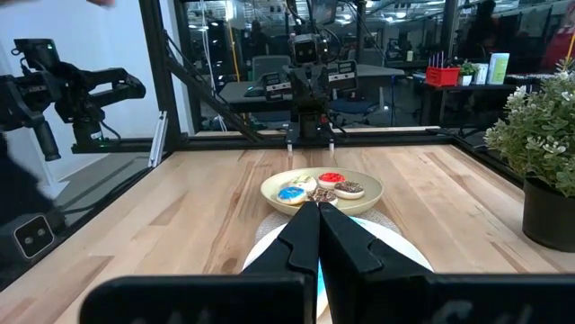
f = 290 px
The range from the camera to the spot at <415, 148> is 73.9 centimetres.
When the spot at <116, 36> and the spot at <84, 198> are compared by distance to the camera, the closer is the spot at <84, 198>.
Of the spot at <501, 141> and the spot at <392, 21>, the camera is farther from the spot at <392, 21>.
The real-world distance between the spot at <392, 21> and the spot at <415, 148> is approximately 289.9 centimetres.
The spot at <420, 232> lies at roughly 40.2 centimetres from the camera.
